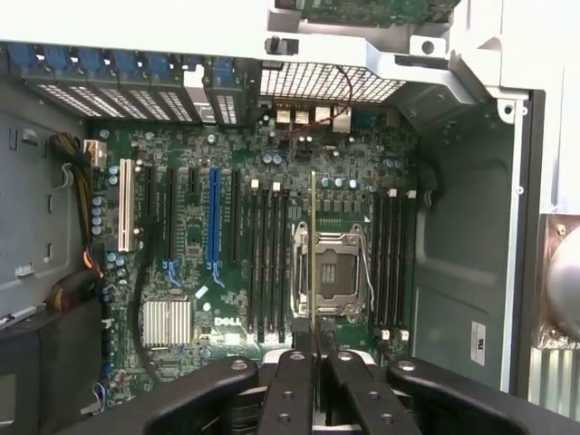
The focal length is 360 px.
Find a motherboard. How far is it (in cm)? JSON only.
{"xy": [227, 199], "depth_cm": 35.2}
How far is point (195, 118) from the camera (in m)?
0.32
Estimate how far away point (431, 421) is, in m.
0.09
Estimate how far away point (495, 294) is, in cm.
25.0
